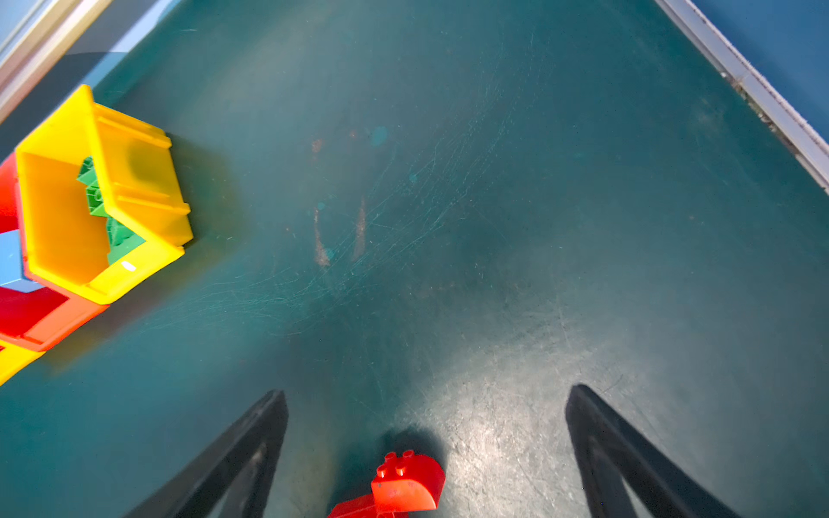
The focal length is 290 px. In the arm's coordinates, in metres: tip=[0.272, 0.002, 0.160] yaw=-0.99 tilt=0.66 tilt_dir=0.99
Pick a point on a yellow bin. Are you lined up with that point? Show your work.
Yellow bin: at (113, 134)
Spot straight below the gripper: (465, 331)
Gap right in the image ≈ -0.332 m
Gap up in the image ≈ 0.175 m
Image right, in the arm's axes = (cos(yaw), sin(yaw)) = (cos(-0.99), sin(-0.99)) = (0.549, -0.836)
Image up, in the arm's axes = (-sin(yaw), cos(yaw)) = (0.836, 0.549)
Move = gap right × image right + gap up × image up = -0.332 × (0.549, -0.836) + 0.175 × (0.836, 0.549) = (-0.036, 0.374) m
New position = tip + move = (0.272, 0.002) + (-0.036, 0.374) = (0.236, 0.376) m
Length of the move = √((-0.036)² + 0.374²) = 0.376 m
Lined up (within 0.02 m)? 0.376 ≥ 0.02, so no
